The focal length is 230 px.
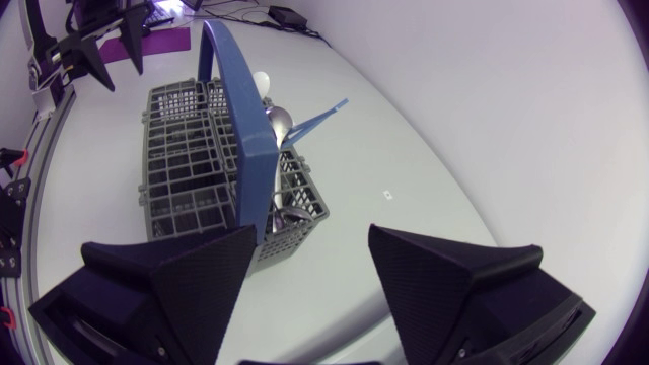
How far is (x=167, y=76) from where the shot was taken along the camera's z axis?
430mm

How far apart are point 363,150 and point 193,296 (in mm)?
445

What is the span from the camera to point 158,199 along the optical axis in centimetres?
14.8

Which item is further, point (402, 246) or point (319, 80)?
point (319, 80)

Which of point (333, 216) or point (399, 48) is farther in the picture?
point (399, 48)

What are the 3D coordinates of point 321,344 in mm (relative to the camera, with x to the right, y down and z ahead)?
(8, 203, 215)

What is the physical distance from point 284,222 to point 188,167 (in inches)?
3.73

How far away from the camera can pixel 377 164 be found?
45.5 centimetres

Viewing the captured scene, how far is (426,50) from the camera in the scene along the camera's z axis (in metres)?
0.534

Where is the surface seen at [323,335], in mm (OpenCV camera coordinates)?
(10, 195, 224)

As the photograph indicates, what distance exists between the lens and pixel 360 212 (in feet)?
1.189

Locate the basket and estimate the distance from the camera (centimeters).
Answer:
(203, 161), 18.3 centimeters

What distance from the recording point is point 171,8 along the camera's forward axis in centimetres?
73.0

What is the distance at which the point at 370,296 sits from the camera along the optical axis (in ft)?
0.897

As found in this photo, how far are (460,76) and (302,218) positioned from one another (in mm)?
558

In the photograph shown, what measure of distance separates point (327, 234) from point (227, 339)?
7.66 inches

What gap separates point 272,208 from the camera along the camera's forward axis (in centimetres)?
18.0

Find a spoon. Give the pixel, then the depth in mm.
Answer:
[279, 123], 214 mm
